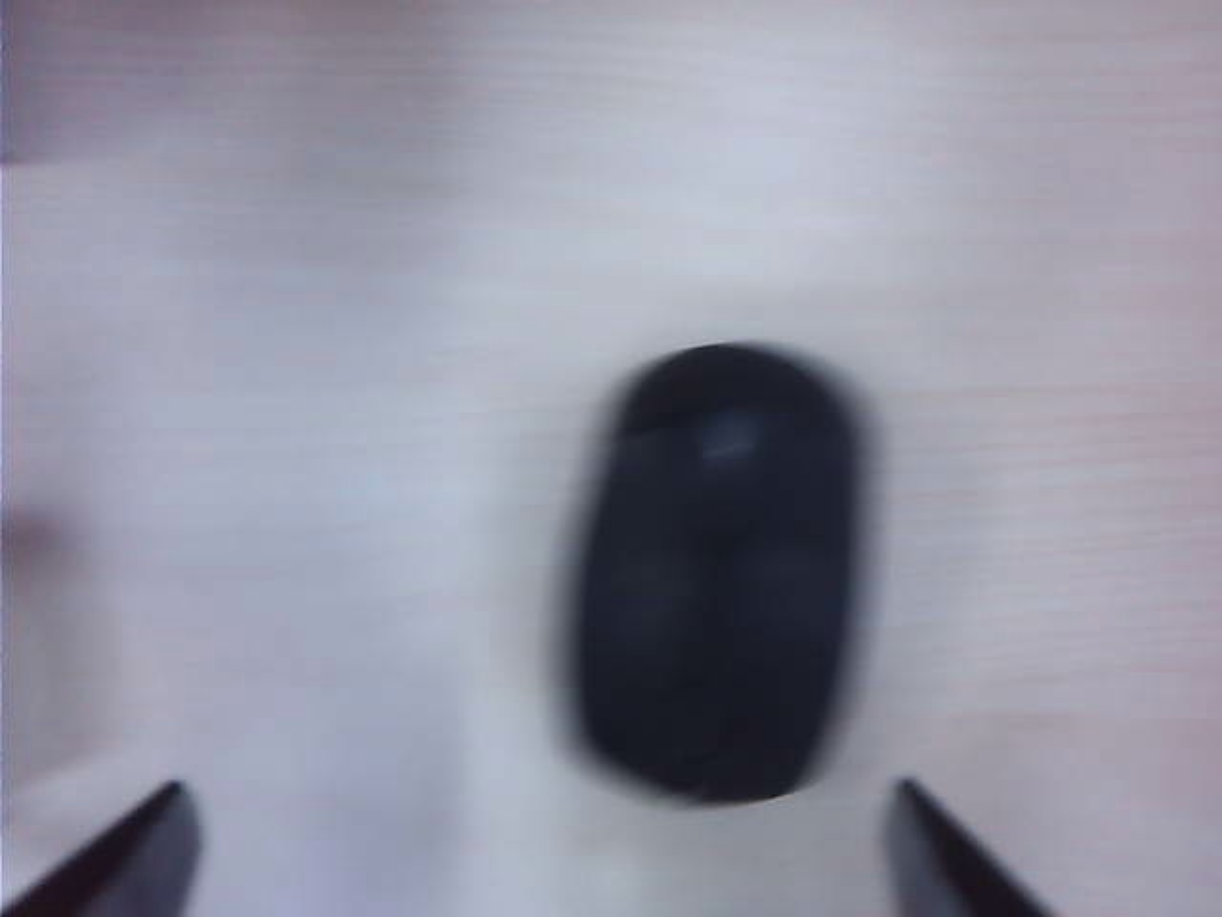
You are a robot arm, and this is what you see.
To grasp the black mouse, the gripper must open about 5.5 cm.
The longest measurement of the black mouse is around 10.0 cm.
